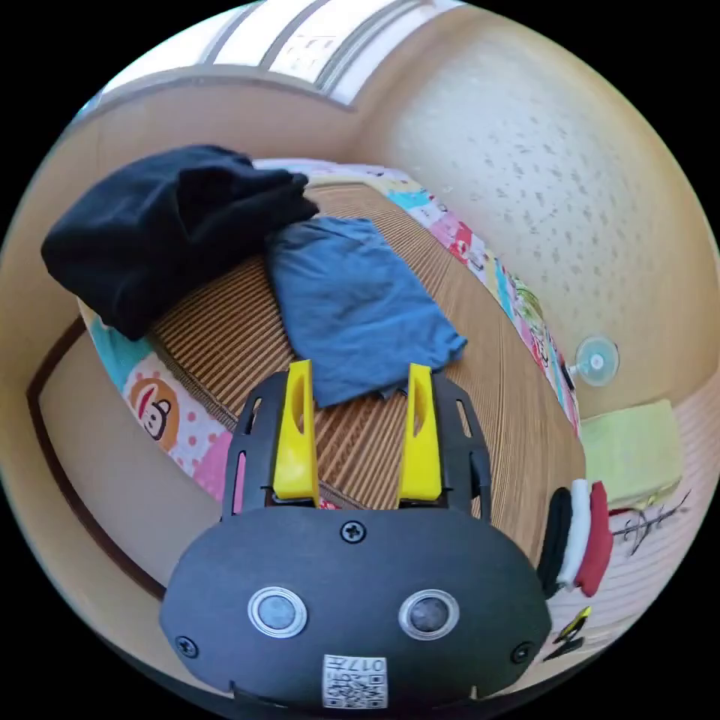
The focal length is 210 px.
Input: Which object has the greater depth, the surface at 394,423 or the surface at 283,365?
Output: The surface at 394,423.
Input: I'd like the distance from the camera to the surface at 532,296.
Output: 101.8 centimeters.
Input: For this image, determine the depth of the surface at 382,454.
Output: 25.2 centimeters.
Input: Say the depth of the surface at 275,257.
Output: 26.8 centimeters.
